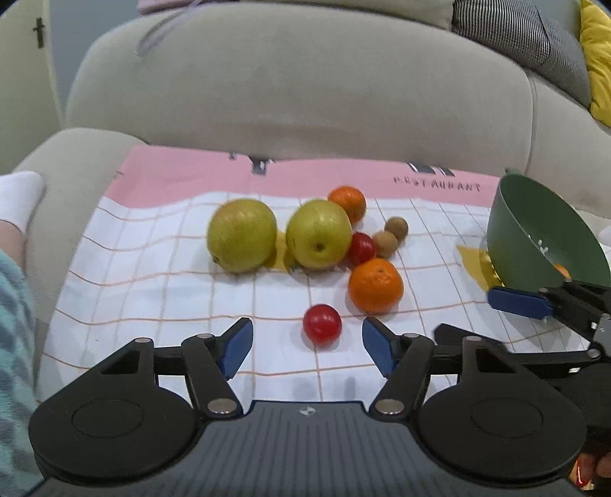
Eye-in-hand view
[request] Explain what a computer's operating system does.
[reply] An operating system manages the computer's hardware and lets other programs run on it.
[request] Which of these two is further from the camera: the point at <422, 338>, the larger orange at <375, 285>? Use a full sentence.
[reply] Of the point at <422, 338> and the larger orange at <375, 285>, the one sitting further away is the larger orange at <375, 285>.
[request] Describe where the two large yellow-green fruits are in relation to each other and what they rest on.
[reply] The two yellow-green fruits are next to each other on the checked cloth.
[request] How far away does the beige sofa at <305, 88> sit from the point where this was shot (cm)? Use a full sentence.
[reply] Measured from the camera, the beige sofa at <305, 88> is 39.0 centimetres away.
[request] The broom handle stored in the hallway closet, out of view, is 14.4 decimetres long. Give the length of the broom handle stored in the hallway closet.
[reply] 14.4 decimetres
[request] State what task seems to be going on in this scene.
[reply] Round fruits and similar items seem to be getting picked up from the cloth, perhaps to go into the green bowl.
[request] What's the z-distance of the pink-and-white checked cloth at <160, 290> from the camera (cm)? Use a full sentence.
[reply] The depth at the pink-and-white checked cloth at <160, 290> is 24.0 centimetres.
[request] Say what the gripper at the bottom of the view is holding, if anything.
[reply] The gripper is open and does not appear to be holding anything.
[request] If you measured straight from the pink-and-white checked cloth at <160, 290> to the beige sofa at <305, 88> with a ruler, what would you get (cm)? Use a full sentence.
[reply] The pink-and-white checked cloth at <160, 290> and the beige sofa at <305, 88> sit about 35.5 centimetres from each other.
